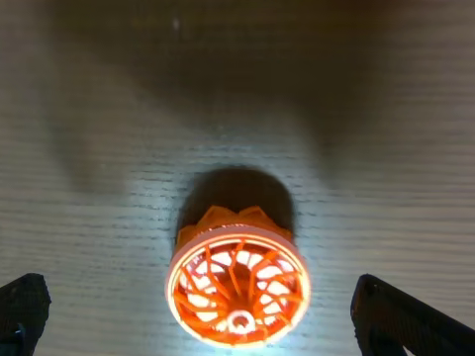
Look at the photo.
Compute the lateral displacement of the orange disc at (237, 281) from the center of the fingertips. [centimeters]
right by 1.6
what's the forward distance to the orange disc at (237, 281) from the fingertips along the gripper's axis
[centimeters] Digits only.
1.3
